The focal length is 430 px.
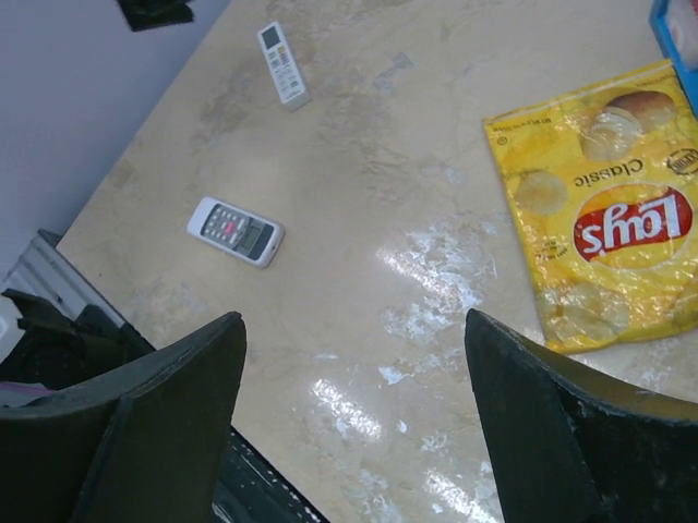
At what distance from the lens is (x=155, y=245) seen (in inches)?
22.48

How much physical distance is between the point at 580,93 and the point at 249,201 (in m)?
0.382

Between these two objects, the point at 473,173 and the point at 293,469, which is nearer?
the point at 293,469

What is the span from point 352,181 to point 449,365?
230 millimetres

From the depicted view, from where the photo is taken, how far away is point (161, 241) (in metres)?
0.569

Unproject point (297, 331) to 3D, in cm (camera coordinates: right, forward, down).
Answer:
(-6.4, 45.6, 6.8)

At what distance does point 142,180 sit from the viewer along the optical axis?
0.621 m

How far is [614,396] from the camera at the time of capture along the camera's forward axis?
0.074 m

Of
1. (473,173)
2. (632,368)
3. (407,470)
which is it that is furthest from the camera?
(473,173)

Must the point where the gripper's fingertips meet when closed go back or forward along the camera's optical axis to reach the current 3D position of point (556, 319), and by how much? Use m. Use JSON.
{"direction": "forward", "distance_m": 0.204}

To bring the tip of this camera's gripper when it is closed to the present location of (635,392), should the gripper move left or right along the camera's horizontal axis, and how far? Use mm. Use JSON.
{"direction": "right", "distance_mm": 53}

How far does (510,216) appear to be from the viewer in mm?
412

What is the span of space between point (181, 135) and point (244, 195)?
0.566 feet

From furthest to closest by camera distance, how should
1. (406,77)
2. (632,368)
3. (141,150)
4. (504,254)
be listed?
(141,150) → (406,77) → (504,254) → (632,368)

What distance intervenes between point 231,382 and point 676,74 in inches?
18.23

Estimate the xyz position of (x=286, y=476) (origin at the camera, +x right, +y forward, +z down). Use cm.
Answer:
(-6.9, 41.2, 20.2)

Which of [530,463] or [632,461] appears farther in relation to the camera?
[530,463]

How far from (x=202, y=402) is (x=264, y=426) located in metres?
0.358

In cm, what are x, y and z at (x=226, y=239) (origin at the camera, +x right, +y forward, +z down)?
(-15.5, 50.6, -3.4)

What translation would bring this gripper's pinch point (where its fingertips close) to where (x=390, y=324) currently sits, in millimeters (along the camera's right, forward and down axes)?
(34, 273, 37)

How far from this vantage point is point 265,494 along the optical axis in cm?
41.0

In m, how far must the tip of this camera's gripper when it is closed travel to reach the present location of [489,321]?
0.046

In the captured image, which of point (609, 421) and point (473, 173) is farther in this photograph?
point (473, 173)

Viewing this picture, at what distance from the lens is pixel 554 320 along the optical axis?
354 millimetres

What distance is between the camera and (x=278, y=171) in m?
0.533

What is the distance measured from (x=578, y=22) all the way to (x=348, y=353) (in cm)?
42.3

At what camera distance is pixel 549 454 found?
8.2cm
